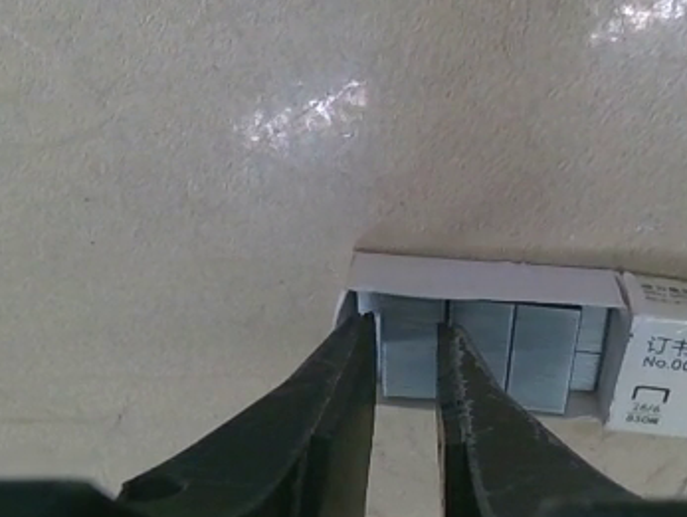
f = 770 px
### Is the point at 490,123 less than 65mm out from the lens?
No.

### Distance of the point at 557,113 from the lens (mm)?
Roughly 136mm.

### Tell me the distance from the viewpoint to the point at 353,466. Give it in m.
Roughly 0.107m.

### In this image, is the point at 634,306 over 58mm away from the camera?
Yes.

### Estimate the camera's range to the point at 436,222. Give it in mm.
Roughly 153mm.

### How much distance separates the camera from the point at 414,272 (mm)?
Roughly 153mm.

